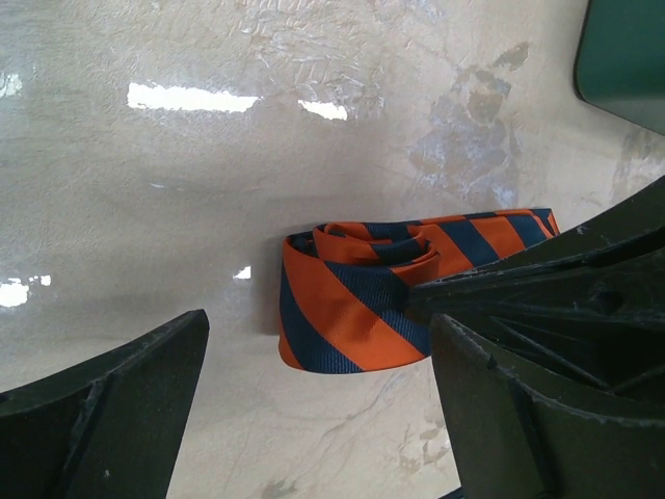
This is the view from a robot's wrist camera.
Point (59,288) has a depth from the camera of 160 mm.
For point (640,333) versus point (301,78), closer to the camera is point (640,333).
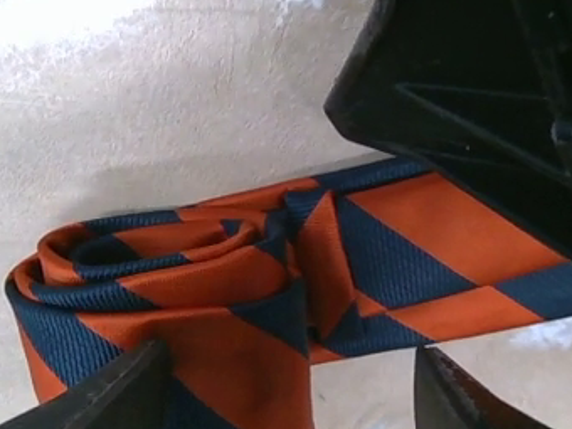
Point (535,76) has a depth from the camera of 99 mm.
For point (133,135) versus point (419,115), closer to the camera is point (419,115).
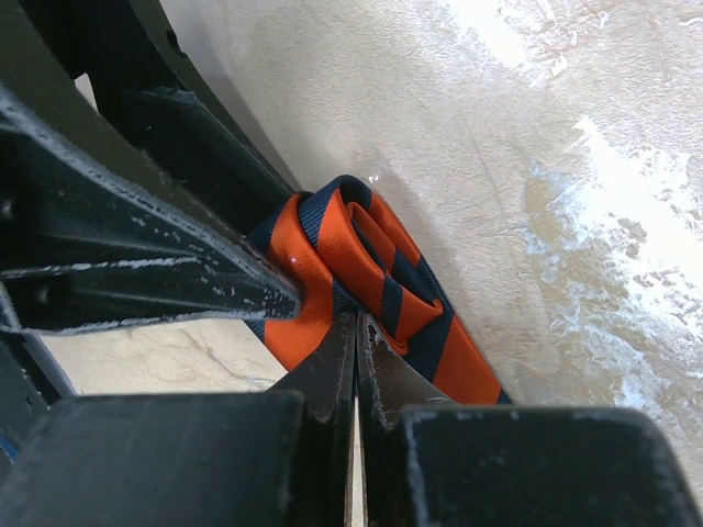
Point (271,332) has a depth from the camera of 152 mm.
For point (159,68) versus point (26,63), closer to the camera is point (26,63).
